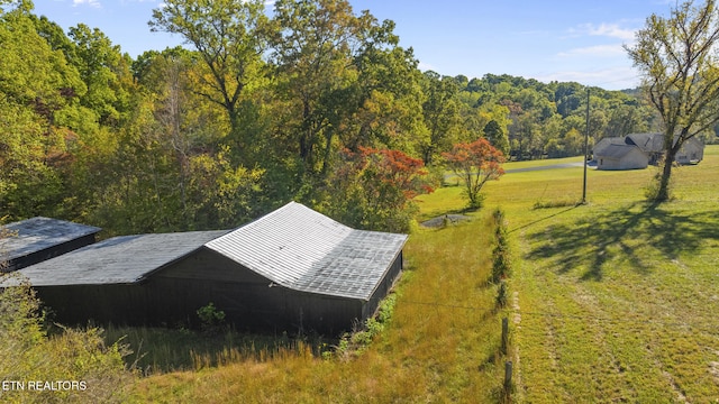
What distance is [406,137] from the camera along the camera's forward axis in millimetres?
31859

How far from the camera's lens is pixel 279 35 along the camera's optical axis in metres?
27.1

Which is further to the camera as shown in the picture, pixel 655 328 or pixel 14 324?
pixel 655 328

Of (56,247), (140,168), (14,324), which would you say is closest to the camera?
(14,324)

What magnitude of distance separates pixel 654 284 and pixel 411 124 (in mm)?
21303

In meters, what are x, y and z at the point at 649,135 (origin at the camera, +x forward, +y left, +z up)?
(72.25, -56.67, 13.04)

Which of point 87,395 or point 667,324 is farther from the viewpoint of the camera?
point 667,324

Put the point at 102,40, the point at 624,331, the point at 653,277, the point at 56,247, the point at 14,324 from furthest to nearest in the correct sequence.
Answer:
1. the point at 102,40
2. the point at 56,247
3. the point at 653,277
4. the point at 624,331
5. the point at 14,324

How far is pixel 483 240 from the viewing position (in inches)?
950

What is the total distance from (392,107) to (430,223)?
412 inches

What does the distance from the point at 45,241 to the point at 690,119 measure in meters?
42.7

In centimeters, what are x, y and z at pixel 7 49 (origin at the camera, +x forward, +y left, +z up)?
(2488, 2366, 1023)

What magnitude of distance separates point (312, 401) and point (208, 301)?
6.48 metres

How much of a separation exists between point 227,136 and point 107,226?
963 cm

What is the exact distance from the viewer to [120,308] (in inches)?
581

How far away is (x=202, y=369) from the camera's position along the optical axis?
37.5ft

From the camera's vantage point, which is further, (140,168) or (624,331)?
(140,168)

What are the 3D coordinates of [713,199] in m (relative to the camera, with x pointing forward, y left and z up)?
(29.62, -28.36, 0.22)

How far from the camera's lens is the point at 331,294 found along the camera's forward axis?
12.8m

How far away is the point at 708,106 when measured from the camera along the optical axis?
27.8 m

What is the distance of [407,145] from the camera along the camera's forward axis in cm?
3269

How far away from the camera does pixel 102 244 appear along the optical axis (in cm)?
1925

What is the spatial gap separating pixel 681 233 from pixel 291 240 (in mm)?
22466
